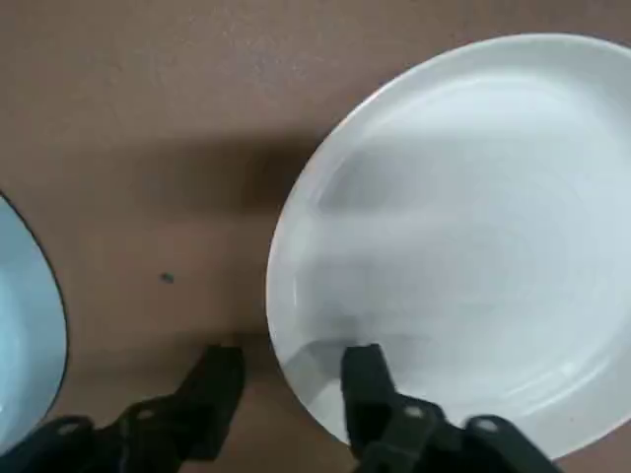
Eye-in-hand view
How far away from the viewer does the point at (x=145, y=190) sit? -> 15.0 cm
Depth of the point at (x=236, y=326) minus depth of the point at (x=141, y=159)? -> 2.4 cm
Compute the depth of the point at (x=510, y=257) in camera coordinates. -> 16.6 cm
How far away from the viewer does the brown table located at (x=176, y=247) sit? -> 15.8 cm
